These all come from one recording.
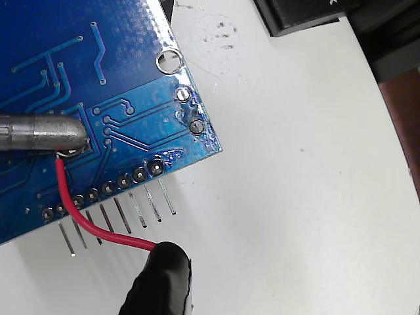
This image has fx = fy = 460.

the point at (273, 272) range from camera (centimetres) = 21.8
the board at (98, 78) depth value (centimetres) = 12.9
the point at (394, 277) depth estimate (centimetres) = 22.9
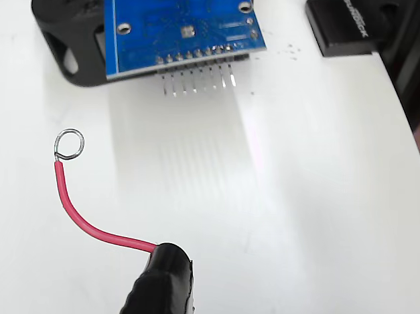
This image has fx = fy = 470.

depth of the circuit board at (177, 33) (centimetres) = 24.1
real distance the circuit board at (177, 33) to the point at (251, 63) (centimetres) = 9.9
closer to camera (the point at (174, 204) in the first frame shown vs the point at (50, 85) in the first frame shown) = point at (50, 85) in the first frame shown
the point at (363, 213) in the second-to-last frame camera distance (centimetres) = 22.7
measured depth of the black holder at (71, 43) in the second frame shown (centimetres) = 27.8
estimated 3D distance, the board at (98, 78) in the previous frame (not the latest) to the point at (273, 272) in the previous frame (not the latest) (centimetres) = 13.5
